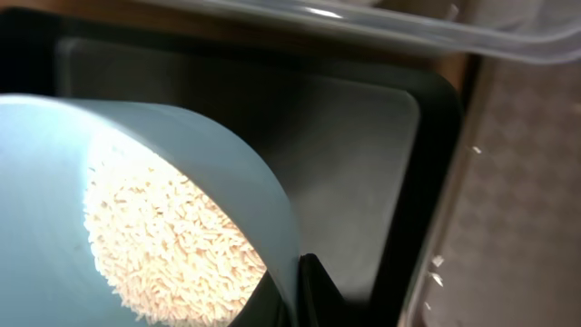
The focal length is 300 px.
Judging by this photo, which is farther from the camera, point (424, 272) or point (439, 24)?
point (424, 272)

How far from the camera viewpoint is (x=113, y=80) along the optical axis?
0.204 m

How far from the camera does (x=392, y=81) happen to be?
0.574 feet

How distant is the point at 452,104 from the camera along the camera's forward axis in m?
0.150

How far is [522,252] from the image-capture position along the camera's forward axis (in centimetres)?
19.0

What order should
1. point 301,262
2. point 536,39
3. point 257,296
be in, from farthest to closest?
point 536,39 → point 301,262 → point 257,296

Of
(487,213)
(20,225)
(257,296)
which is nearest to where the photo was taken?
(257,296)

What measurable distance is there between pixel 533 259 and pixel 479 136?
0.091 meters

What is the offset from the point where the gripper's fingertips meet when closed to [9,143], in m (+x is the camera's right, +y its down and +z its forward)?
(-0.097, -0.041, 0.006)

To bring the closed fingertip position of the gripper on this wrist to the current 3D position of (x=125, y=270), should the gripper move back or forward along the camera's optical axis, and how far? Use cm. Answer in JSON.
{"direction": "forward", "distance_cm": 3.5}

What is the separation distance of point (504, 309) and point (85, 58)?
0.338 m

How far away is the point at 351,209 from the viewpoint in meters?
0.200

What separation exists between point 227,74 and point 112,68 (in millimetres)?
83

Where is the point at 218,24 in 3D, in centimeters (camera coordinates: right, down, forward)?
(-4.7, -8.7, 18.4)

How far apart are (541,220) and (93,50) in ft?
1.031

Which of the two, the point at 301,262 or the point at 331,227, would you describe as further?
the point at 331,227

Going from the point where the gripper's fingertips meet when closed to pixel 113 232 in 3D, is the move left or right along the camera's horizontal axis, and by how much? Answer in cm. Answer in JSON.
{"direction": "left", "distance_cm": 7.7}

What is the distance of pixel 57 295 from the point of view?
0.119 metres

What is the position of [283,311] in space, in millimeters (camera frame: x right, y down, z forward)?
(-2, 34, 67)

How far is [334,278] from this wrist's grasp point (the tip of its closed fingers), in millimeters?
134

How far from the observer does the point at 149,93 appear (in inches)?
7.95

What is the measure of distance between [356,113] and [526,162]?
0.106 metres

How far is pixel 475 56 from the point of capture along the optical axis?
0.547 feet

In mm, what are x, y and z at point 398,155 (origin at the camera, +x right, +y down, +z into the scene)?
(67, -5, 187)

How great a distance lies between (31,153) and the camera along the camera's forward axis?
10.7 centimetres

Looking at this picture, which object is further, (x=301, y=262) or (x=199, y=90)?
(x=199, y=90)

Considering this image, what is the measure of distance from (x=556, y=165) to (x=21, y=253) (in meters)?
0.273
